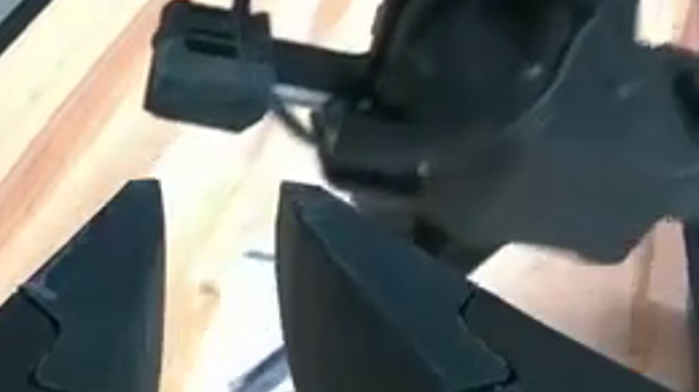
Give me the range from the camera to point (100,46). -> 53.1 cm
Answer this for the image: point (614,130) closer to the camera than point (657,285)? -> yes
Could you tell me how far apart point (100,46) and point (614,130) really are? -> 40.2 cm
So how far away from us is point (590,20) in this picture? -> 20.8 cm
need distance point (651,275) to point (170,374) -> 21.9 cm
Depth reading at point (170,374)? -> 39.1 cm
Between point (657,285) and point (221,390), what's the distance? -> 19.8 cm
